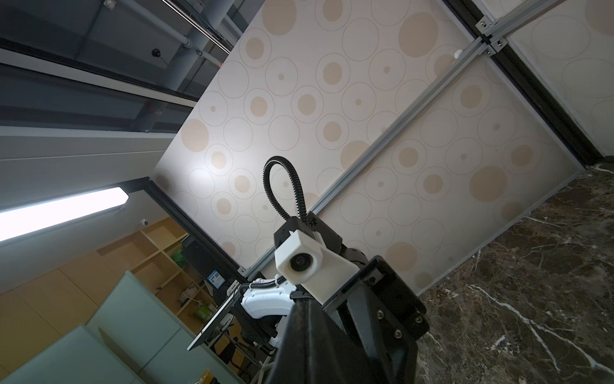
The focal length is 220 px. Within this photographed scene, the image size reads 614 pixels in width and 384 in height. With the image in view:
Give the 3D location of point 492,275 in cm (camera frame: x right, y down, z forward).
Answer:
(47.7, 20.3, 55.1)

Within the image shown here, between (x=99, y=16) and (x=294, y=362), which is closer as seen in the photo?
(x=294, y=362)

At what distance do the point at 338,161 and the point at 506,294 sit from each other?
1.699 ft

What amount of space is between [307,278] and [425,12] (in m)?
0.746

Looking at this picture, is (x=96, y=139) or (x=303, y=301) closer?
(x=303, y=301)

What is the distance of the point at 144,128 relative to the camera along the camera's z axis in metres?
2.347

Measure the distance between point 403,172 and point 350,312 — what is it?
23.05 inches

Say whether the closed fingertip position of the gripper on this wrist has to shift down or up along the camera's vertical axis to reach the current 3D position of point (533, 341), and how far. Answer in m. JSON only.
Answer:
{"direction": "down", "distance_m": 0.218}

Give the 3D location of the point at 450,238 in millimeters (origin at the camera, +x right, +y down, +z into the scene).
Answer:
(467, 145, 699)

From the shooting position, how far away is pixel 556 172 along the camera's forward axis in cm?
62.4

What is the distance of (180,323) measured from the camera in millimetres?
2219

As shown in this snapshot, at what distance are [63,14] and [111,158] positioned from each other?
3.726 feet

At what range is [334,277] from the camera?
0.205 meters

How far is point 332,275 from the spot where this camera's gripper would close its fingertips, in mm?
114

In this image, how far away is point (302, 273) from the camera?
0.602ft

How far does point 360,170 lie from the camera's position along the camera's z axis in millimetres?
681

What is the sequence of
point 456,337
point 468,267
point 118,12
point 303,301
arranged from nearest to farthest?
point 303,301 → point 456,337 → point 468,267 → point 118,12

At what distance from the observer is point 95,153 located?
77.75 inches

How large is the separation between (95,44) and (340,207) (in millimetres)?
2920

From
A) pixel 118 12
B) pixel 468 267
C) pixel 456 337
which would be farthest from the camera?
pixel 118 12

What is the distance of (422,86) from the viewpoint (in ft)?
2.060

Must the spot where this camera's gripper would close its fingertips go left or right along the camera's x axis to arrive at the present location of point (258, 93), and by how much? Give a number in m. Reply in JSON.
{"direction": "left", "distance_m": 0.153}

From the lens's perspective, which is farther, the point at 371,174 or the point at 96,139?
the point at 96,139

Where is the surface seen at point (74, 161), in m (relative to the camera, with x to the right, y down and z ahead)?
(-2.025, -0.235, 1.869)

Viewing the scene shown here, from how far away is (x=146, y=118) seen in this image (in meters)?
2.296

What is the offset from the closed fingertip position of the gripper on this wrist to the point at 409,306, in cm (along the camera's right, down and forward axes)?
(9.4, 4.8, 10.0)

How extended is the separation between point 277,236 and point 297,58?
616mm
